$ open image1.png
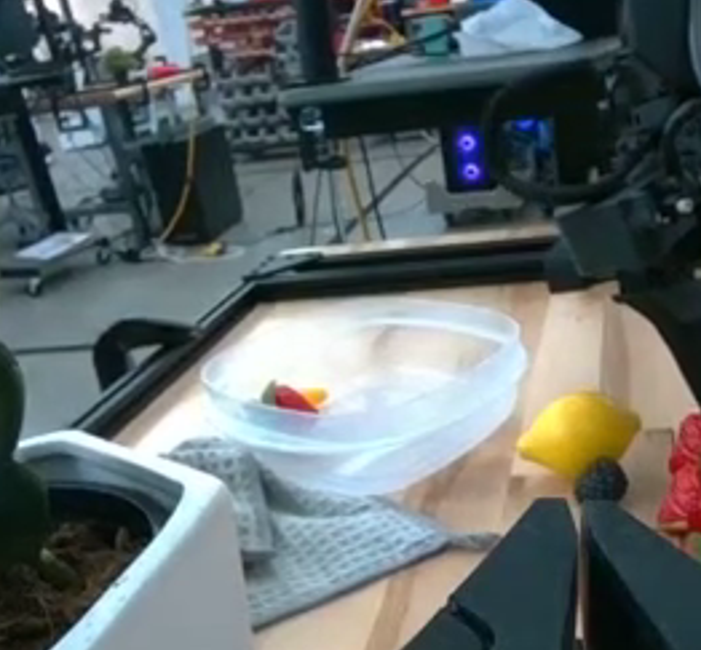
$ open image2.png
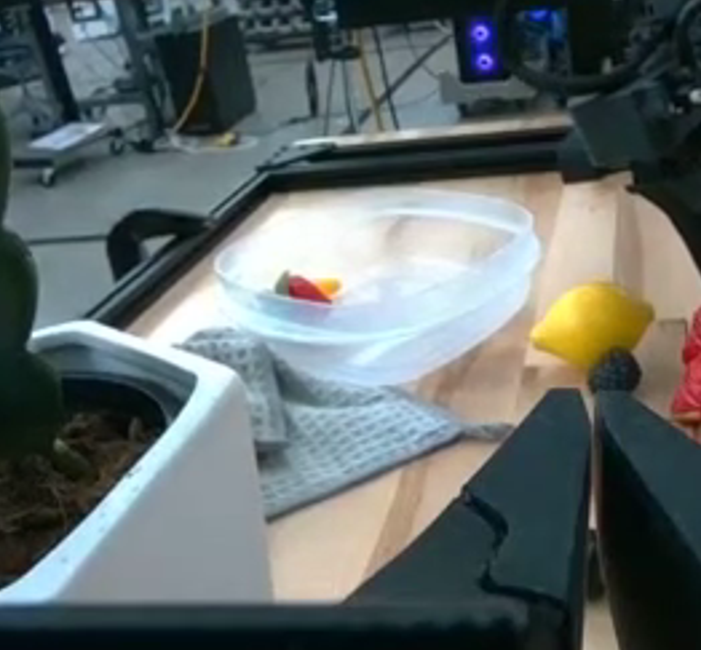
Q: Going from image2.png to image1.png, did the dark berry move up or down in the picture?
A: Down
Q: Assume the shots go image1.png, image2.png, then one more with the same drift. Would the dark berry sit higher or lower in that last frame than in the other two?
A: Higher
